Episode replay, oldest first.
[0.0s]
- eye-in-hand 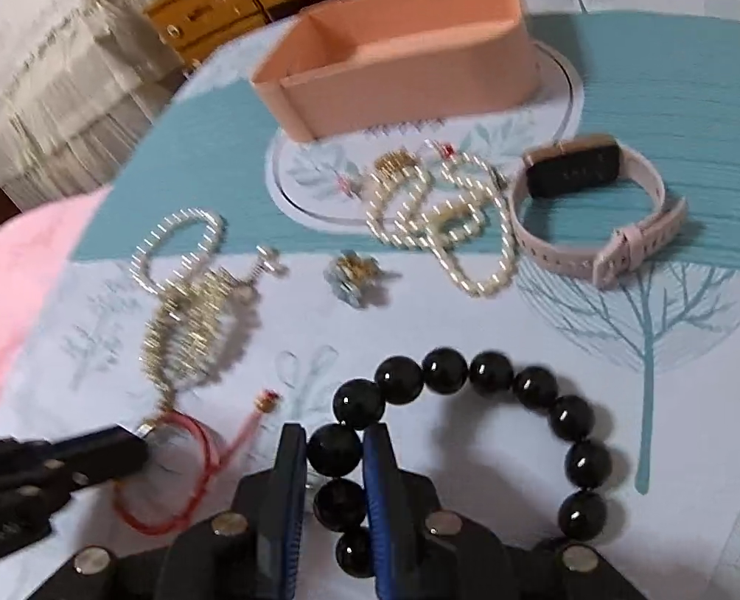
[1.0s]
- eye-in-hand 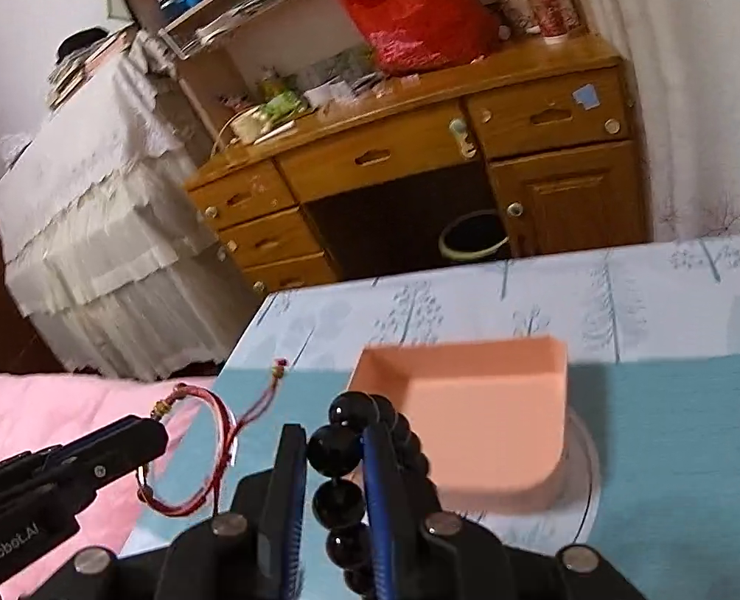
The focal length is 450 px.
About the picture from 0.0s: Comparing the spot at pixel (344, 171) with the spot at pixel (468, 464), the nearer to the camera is the spot at pixel (468, 464).
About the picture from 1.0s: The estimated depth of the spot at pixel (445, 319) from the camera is 0.456 meters.
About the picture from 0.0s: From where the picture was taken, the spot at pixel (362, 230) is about 0.218 meters away.
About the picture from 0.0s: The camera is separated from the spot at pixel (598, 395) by 0.134 meters.
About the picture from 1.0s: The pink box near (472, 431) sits 0.341 meters from the camera.
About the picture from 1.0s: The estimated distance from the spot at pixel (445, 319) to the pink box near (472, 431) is 0.143 meters.
